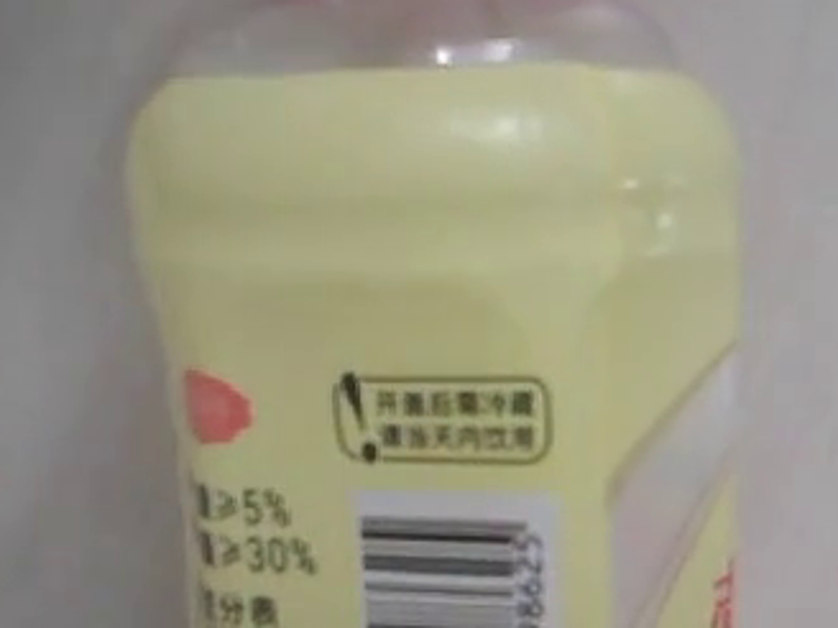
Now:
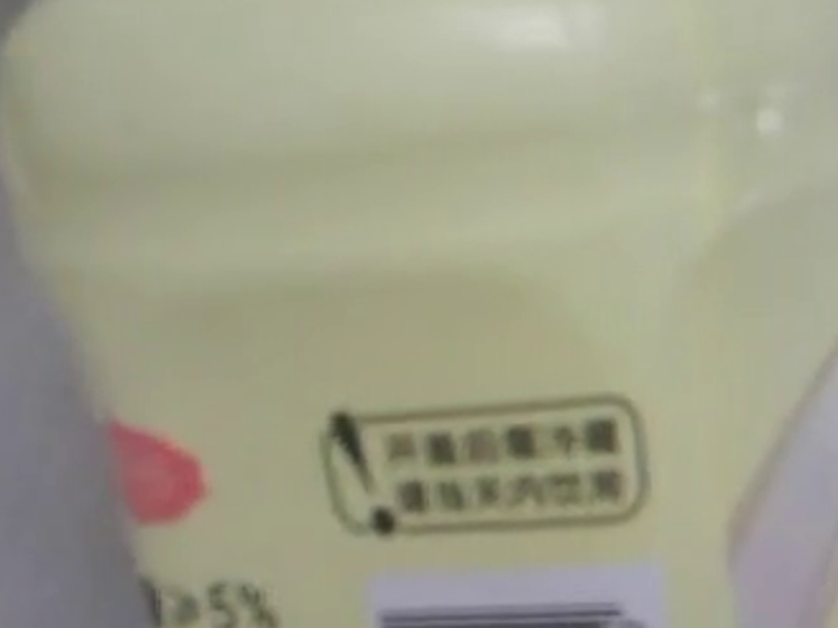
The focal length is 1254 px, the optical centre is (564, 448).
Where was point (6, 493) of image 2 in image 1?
[86, 498]
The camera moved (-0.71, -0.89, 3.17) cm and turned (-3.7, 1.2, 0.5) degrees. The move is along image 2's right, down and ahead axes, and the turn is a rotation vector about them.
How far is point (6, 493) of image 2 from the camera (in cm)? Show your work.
In image 1: (86, 498)
Lens distortion: small
With the camera's turn undone = (86, 498) rotated by (3.7, -1.2, -0.5) degrees = (56, 421)
Parallax in y = 421 - 493 = -72 px
Pixels from centre = 421 - 448 = -27 px
Depth = (focal length · move down - pixels from centre · move ahead) / parallax = (1254 · (-0.89) - (-27) · 3.17) / (-72) = (-1116.06 - (-85.59)) / (-72) = -1030.47 / (-72) = 14.3 cm
